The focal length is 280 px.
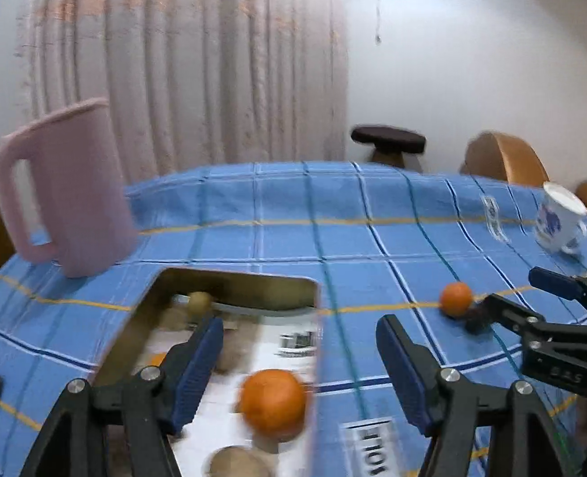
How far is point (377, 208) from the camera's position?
0.39 meters

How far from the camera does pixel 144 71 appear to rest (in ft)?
2.54

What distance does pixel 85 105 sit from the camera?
0.22 meters

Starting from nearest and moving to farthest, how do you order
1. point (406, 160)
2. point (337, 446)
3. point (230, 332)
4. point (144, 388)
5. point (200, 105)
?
point (144, 388) < point (337, 446) < point (230, 332) < point (200, 105) < point (406, 160)

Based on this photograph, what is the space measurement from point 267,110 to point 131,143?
33.71 inches

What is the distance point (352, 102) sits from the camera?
2.38m

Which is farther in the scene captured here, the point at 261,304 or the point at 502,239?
the point at 502,239

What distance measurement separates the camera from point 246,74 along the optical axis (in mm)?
1203

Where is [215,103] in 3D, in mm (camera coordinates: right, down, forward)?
(-376, -655, 1181)

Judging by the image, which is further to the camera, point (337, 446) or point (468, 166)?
point (468, 166)

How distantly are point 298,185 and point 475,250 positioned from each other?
0.28 meters

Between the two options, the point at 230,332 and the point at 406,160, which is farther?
the point at 406,160

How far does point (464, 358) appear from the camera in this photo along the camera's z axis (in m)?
0.19

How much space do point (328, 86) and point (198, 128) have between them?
1.39 metres

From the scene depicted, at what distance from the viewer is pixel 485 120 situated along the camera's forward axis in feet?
6.27

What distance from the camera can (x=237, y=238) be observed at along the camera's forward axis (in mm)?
356

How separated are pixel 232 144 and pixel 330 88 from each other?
1.24 metres

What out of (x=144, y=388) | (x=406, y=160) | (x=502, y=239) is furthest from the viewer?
(x=406, y=160)

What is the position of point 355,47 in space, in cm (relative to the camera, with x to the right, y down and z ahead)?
(56.6, -179.1, 208.1)

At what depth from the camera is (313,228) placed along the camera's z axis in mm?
372

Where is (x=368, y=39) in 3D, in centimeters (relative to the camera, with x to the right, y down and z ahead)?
(68.2, -184.8, 199.3)

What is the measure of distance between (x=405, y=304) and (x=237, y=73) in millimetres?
1344

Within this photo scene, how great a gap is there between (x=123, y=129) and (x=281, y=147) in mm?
1091
